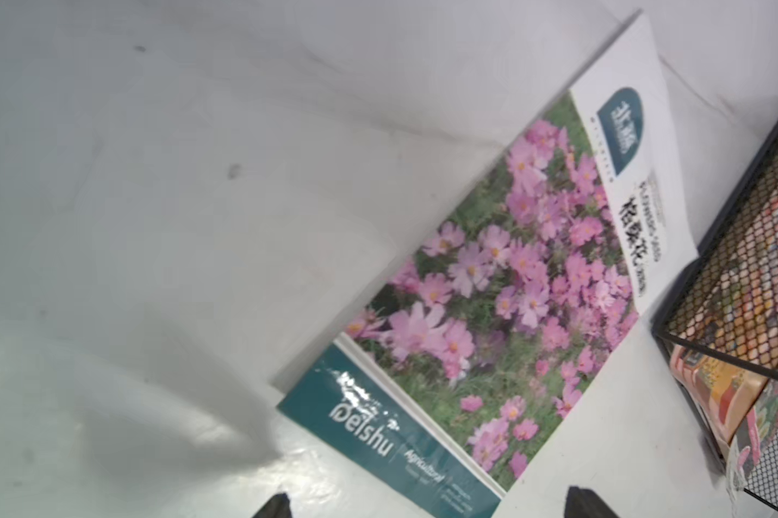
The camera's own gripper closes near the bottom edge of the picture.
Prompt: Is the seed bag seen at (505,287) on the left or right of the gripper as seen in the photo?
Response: Right

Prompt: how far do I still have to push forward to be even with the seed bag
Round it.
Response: 2 in

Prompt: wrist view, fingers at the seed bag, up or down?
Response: Up

